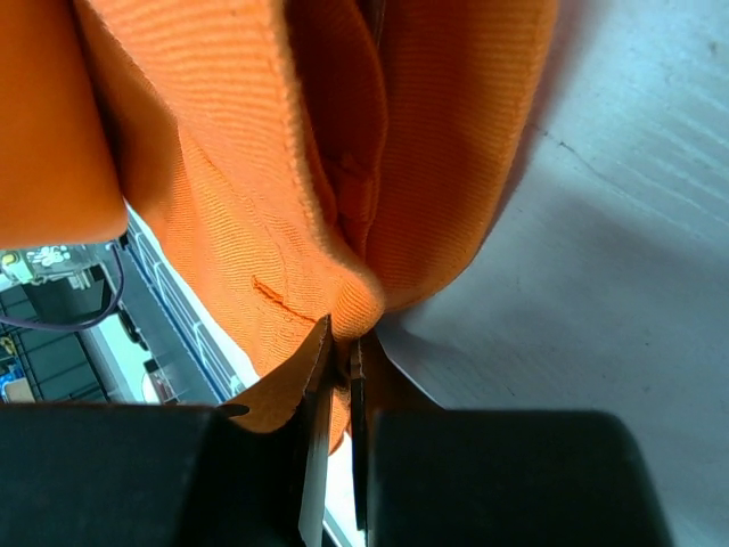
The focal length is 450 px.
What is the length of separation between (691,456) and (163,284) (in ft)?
1.59

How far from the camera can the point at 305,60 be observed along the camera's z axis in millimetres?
85

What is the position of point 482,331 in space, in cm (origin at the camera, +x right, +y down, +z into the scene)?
(2.8, 1.2, 10.7)

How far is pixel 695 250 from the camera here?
64 mm

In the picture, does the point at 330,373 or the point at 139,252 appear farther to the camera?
the point at 139,252

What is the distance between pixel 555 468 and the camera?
0.03 m

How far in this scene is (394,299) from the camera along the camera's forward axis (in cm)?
11.2

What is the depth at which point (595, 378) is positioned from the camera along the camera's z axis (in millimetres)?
86

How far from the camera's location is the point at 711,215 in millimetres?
60

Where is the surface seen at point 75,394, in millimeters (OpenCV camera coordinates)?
(-1550, 614, 2365)

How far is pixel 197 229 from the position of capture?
201mm

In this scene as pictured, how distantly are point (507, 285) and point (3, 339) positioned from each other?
3151mm

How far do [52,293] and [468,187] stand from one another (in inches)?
95.22

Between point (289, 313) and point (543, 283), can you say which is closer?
point (543, 283)

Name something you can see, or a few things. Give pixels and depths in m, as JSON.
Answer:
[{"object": "cloth", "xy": [343, 171], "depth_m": 0.098}]

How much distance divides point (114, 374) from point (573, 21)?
282.5 centimetres

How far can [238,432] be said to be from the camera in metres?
0.04

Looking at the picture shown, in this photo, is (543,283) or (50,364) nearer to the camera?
(543,283)
